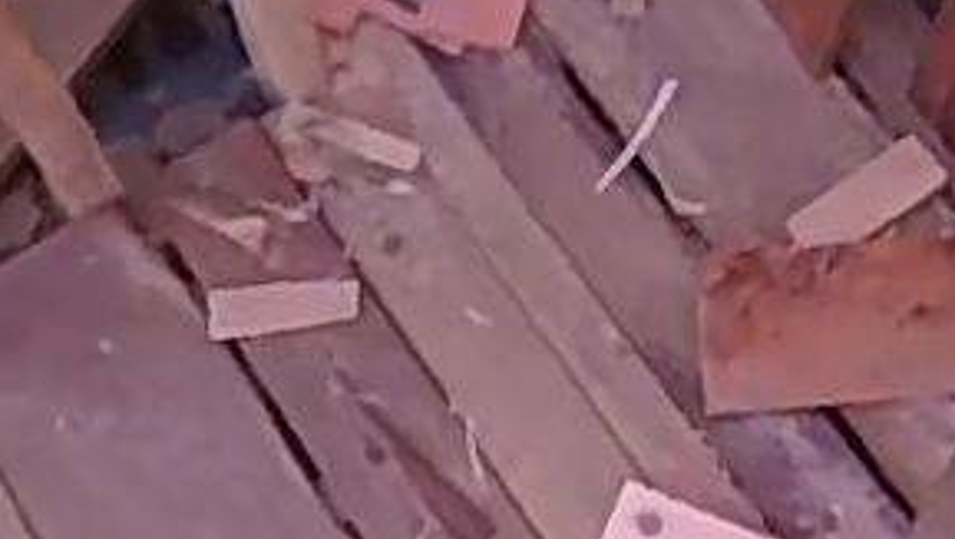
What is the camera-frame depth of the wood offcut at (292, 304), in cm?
146.2
